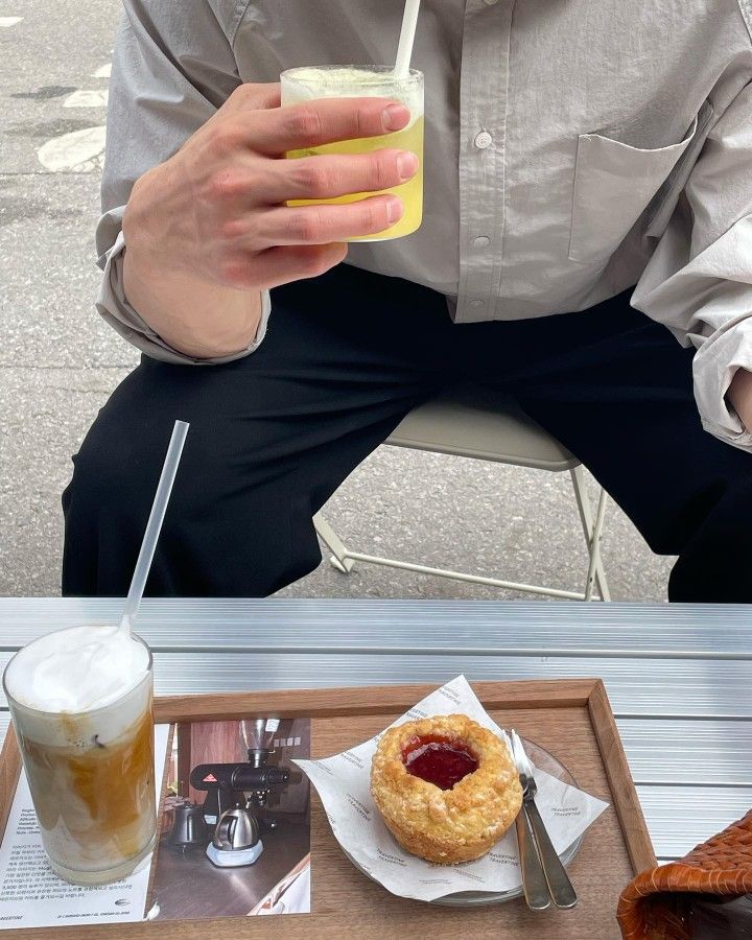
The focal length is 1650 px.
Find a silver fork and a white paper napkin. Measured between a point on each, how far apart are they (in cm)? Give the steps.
Silver fork: pixel (540, 832), depth ≈ 88.5 cm
White paper napkin: pixel (414, 870), depth ≈ 87.2 cm
Gap in the image plane ≈ 7.0 cm
Depth gap = 88.5 − 87.2 = 1.3 cm
Distance = √(gap in the image plane² + depth gap²) = √(7.0² + 1.3²) = 7.1 cm
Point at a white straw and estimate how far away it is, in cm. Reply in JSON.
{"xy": [154, 525], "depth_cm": 90.6}
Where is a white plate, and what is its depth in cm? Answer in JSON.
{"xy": [516, 892], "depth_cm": 86.0}
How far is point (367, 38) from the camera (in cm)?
121.1
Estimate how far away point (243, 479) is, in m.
1.306
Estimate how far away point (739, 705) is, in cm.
100.7
